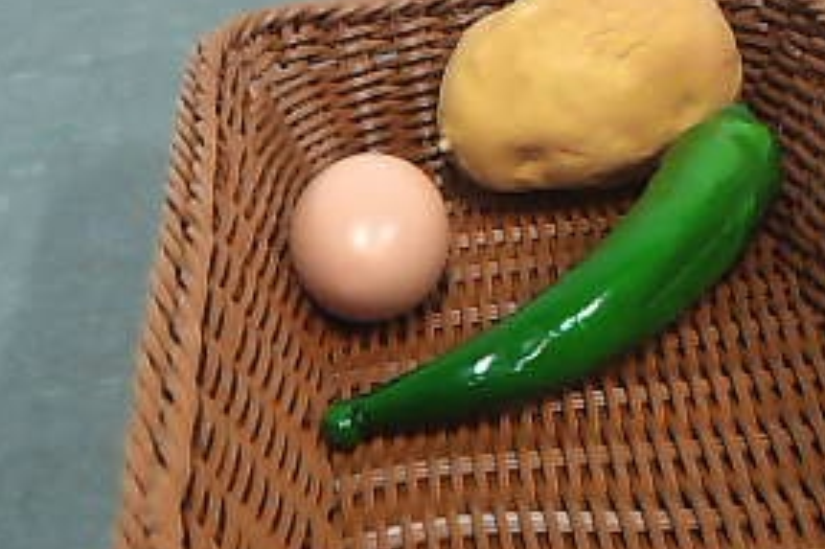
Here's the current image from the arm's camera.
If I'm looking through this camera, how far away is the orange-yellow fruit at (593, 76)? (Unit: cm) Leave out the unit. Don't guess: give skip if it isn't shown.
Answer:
36.5
